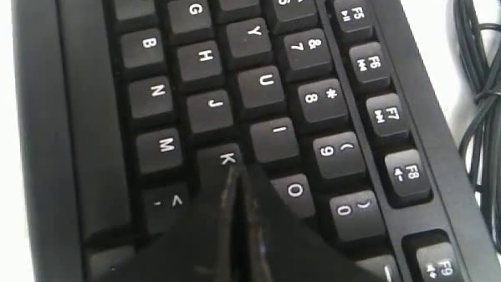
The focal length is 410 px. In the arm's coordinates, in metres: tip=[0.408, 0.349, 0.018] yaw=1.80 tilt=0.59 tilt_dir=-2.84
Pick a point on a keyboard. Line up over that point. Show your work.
Keyboard: pixel (191, 17)
Going straight down, the gripper lands at: (238, 216)
Error right in the image ≈ -0.018 m
Error up in the image ≈ 0.069 m
Image right, in the arm's axes = (cos(yaw), sin(yaw)) = (cos(1.80), sin(1.80)) = (-0.227, 0.974)
Image up, in the arm's axes = (-sin(yaw), cos(yaw)) = (-0.974, -0.227)
Move = error right · image right + error up · image up = -0.018 · (-0.227, 0.974) + 0.069 · (-0.974, -0.227) = (-0.063, -0.033) m
Goal = tip + move = (0.408, 0.349) + (-0.063, -0.033) = (0.345, 0.316) m
Distance to move = √((-0.063)² + (-0.033)²) = 0.071 m
Already lined up (within 0.02 m)? 0.071 ≥ 0.02, so no
